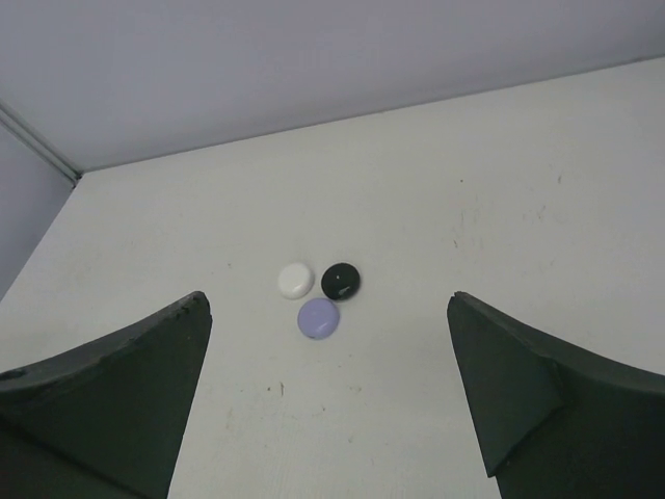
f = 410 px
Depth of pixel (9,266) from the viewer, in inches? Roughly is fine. 33in
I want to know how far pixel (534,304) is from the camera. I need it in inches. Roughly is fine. 16in
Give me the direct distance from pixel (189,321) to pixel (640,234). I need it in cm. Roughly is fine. 47cm
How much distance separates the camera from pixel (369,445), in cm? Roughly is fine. 39cm
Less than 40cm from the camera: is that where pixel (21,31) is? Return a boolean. False
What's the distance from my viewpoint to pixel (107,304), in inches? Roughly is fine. 25in
